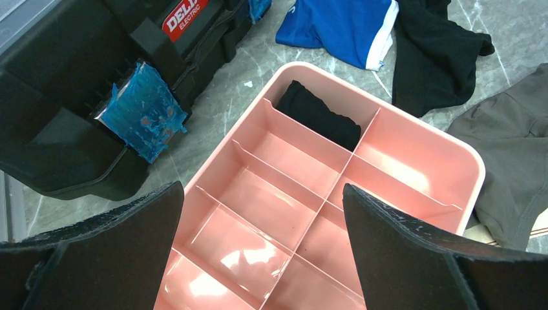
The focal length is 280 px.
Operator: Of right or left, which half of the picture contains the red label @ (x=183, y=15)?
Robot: left
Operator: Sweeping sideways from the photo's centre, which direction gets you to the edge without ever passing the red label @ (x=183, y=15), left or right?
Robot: right
